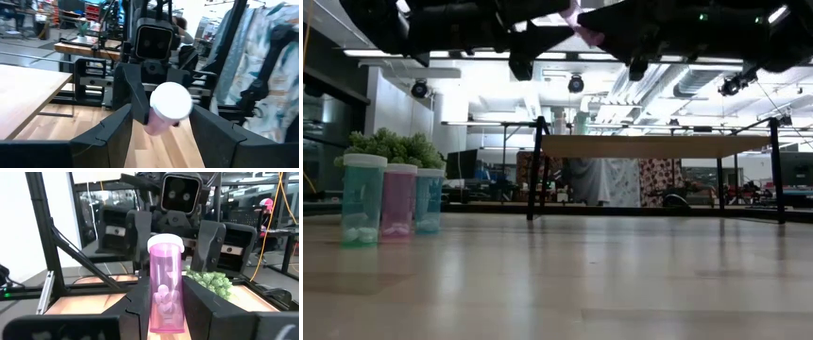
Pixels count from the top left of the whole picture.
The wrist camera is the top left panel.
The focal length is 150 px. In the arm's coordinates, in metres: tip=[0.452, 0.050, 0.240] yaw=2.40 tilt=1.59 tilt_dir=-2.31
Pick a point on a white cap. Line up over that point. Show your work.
White cap: pixel (171, 101)
Going straight down, the gripper lands at: (164, 111)
Gap right in the image: about 0.002 m
Gap up in the image: about -0.008 m, ignoring height (the point only appears above the landing spot because of the viewpoint)
Image right, in the arm's axes = (cos(yaw), sin(yaw)) = (cos(2.40), sin(2.40)) = (-0.737, 0.675)
Image up, in the arm's axes = (-sin(yaw), cos(yaw)) = (-0.675, -0.737)
Move = gap right * image right + gap up * image up = 0.002 * (-0.737, 0.675) + (-0.008) * (-0.675, -0.737) = (0.004, 0.007) m
Target = tip + move = (0.452, 0.050) + (0.004, 0.007) = (0.456, 0.057) m
Distance to move = sqrt(0.004^2 + 0.007^2) = 0.008 m
Lined up to begin with (within 0.02 m)? 0.008 < 0.02, so yes
